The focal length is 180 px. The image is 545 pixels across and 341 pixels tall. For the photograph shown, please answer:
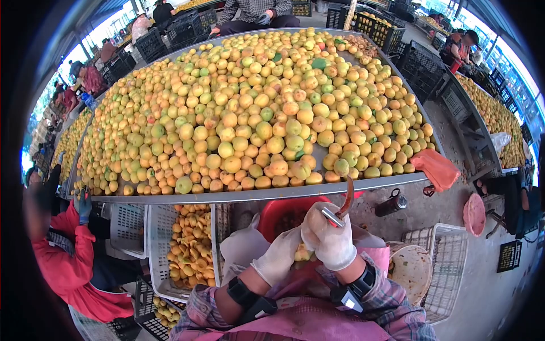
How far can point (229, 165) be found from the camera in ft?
1.490

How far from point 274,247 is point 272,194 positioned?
0.542 feet

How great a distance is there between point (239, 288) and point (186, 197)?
0.306 m

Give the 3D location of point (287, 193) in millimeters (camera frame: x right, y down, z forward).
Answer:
(3, 53, 432)

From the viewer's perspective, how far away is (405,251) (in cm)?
58.6

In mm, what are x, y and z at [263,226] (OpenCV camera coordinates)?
(-82, 191, 592)

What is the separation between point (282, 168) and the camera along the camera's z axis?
43.8 cm

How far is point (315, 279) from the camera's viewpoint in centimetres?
38.1

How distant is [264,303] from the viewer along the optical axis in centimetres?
22.7

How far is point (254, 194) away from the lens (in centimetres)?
42.7

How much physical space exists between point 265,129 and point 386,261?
480mm

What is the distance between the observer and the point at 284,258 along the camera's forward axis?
0.875ft

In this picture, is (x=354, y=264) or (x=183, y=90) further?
(x=183, y=90)

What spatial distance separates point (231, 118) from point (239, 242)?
35.7 cm

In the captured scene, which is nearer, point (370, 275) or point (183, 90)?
point (370, 275)

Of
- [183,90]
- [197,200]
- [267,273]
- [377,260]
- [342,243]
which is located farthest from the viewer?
[183,90]

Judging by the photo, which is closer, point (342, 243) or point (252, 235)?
point (342, 243)

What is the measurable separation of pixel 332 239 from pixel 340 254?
0.109 ft

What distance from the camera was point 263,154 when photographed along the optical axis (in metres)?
0.492

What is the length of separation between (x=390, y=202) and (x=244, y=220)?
0.700 m

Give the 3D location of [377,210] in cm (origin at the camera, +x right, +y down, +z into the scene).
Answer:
(47.2, 20.0, 80.0)

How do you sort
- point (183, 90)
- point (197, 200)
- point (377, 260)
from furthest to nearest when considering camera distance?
point (183, 90), point (197, 200), point (377, 260)

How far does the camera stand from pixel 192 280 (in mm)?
566
